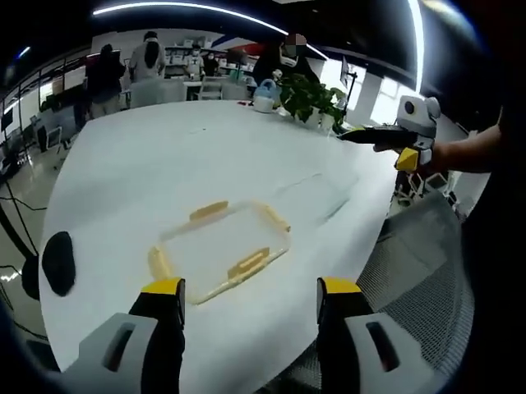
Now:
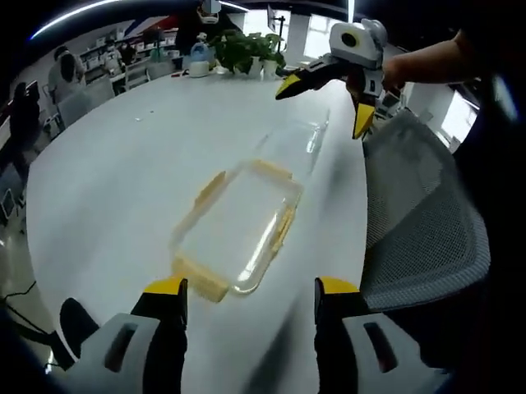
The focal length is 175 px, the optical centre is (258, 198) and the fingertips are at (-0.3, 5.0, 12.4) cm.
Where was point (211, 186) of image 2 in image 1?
[210, 209]
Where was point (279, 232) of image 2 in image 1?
[242, 269]
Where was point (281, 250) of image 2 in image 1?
[240, 285]
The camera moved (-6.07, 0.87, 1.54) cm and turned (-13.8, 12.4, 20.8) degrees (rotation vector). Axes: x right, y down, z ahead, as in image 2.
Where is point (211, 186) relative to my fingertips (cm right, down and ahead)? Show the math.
Same point in image 1: (210, 209)
Lens distortion: small
With the camera's turn undone = (210, 209) rotated by (13.8, -12.4, -20.8) degrees = (167, 192)
Disparity in x = 167 − 211 = -44 px
Pixels from centre = 167 − 258 = -91 px
Depth = (focal length × move right − pixels from centre × move ahead) / disparity = (175 × (-6.07) − (-91) × 1.54) / (-44) = (-1062.25 − (-140.14)) / (-44) = -922.11 / (-44) = 21.0 cm
Right of the camera = (x − centre x) × depth / focal length = (211 − 258) × 21.0 / 175 = -5.6 cm
Down from the camera = (y − centre y) × depth / focal length = (186 − 198) × 21.0 / 175 = -1.4 cm
From the fingertips = (right, down, depth) − fingertips = (-5.6, -1.4, 21.0) − (-0.3, 5.0, 12.4) = (-5.3, -6.4, 8.6) cm
If I closed now, would that point be between the fingertips? no
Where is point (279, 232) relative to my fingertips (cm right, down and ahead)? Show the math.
Same point in image 1: (242, 269)
Lens distortion: small
With the camera's turn undone = (242, 269) rotated by (13.8, -12.4, -20.8) degrees = (224, 233)
Disparity in x = 224 − 279 = -55 px
Pixels from centre = 224 − 258 = -34 px
Depth = (focal length × move right − pixels from centre × move ahead) / disparity = (175 × (-6.07) − (-34) × 1.54) / (-55) = (-1062.25 − (-52.36)) / (-55) = -1009.89 / (-55) = 18.4 cm
Right of the camera ≈ 2.3 cm
Down from the camera ≈ 3.7 cm
From the fingertips = (right, down, depth) − fingertips = (2.3, 3.7, 18.4) − (-0.3, 5.0, 12.4) = (2.6, -1.3, 6.0) cm
If I closed now, would that point be between the fingertips? no
